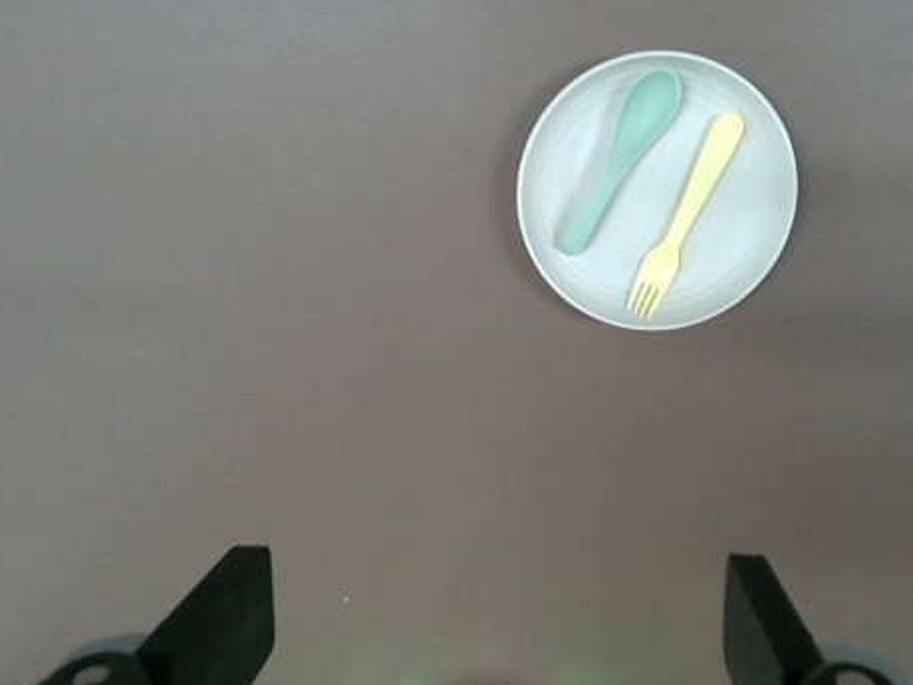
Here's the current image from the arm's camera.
What translation of the gripper, in its own frame, lands the fingertips on the fork at (657, 269)? No need to be exact. Answer in a sentence. 92 millimeters to the right, 54 millimeters up and 420 millimeters forward to get there.
I want to know the distance between the gripper fingertips and the spoon at (653, 98). No need to be exact. Tell me briefly. 433 millimeters.
